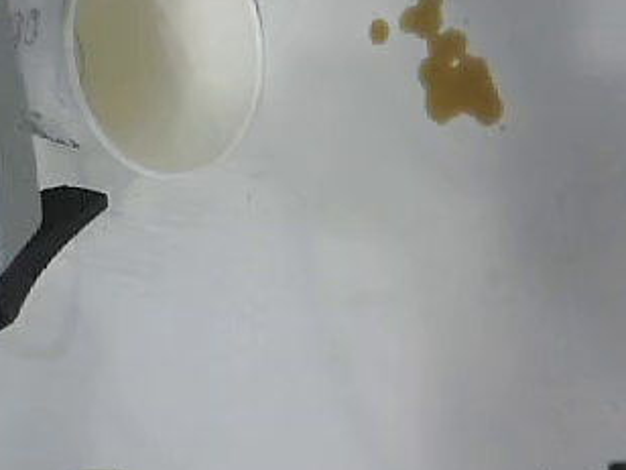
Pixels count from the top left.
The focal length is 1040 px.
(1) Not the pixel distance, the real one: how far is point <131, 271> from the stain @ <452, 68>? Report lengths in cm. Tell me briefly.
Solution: Point <131, 271> and the stain @ <452, 68> sit about 17 centimeters from each other.
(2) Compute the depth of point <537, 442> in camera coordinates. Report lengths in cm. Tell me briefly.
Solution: Relative to the camera, point <537, 442> sits at a depth of 33 centimeters.
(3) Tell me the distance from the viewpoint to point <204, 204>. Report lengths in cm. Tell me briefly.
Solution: The z-distance from the camera to point <204, 204> is 41 centimeters.
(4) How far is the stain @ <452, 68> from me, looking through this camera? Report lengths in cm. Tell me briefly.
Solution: In this image, the depth of the stain @ <452, 68> is roughly 34 centimeters.
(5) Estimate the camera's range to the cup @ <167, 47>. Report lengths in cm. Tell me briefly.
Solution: The depth of the cup @ <167, 47> is 42 centimeters.
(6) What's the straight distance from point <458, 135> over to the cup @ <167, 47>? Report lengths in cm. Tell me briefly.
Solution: Measured in 3D, the distance from point <458, 135> to the cup @ <167, 47> is 13 centimeters.
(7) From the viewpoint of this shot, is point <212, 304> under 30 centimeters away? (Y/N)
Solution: N
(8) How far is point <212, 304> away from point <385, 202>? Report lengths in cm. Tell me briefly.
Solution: The distance of point <212, 304> from point <385, 202> is about 9 centimeters.
